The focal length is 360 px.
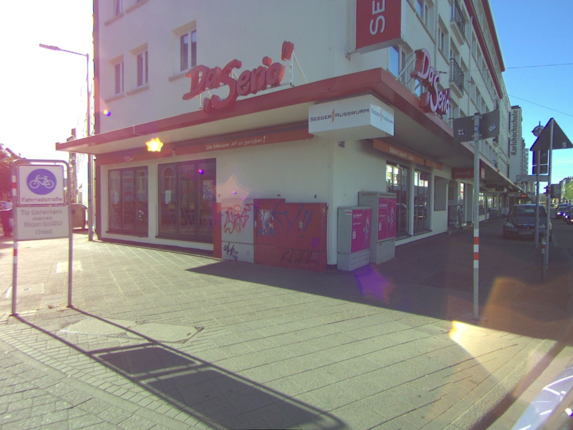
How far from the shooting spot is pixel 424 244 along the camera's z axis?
41.8 feet

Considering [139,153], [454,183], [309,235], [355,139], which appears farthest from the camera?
[454,183]

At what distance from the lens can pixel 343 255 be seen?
8.01m

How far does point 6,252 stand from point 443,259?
13026 millimetres

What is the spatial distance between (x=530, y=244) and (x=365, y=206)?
8909mm

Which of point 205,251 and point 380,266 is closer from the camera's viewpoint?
point 380,266

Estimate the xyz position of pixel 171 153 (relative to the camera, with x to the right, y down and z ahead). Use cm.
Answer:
(-347, -178, 1053)

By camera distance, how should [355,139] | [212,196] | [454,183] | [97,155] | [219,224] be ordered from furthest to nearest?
[454,183]
[97,155]
[212,196]
[219,224]
[355,139]

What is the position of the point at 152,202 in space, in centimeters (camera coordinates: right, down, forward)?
(-451, -41, 1175)

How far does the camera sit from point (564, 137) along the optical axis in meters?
8.67

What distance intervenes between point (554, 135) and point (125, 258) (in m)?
11.0

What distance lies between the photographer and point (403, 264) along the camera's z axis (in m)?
8.54

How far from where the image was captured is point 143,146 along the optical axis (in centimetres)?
1166

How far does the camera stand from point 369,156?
946 cm

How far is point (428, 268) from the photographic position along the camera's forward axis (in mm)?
8168

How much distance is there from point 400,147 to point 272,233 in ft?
15.2

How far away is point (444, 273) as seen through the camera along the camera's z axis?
7628mm

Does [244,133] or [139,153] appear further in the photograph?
[139,153]

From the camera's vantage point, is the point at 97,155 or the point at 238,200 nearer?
the point at 238,200

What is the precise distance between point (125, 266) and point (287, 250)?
3.90 meters

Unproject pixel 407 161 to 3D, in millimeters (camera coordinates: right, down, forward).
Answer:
(4072, -1730, 12171)

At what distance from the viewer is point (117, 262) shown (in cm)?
877

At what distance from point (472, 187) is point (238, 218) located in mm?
21466
